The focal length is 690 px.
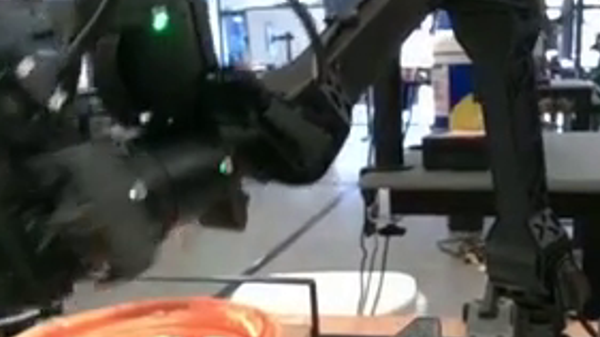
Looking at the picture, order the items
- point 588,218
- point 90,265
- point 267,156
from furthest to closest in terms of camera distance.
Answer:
point 588,218 → point 267,156 → point 90,265

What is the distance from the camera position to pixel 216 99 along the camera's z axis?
408mm

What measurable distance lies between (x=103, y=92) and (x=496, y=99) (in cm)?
34.8

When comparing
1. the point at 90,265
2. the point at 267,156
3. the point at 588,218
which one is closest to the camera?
the point at 90,265

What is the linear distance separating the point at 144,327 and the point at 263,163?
0.131 m

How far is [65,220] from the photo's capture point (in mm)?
336

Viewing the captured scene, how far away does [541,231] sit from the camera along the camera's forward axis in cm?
64.1

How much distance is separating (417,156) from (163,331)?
0.776 metres

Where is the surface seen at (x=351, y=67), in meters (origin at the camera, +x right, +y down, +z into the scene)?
(0.035, -0.066, 0.464)

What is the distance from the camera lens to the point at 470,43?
587 mm

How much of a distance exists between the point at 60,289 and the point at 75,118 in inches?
3.24

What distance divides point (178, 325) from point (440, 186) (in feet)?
2.074

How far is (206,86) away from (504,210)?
361 mm

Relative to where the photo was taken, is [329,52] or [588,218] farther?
[588,218]

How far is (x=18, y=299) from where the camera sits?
338 millimetres

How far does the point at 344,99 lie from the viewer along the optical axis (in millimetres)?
454

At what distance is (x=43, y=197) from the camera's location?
34.2cm

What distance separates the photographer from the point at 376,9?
1.588 ft

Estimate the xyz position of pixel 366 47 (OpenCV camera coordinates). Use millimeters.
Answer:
(46, -80, 473)

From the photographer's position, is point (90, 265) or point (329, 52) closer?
point (90, 265)

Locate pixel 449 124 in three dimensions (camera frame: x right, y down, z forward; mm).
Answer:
(266, -79, 1219)

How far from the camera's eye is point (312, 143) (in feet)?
1.418
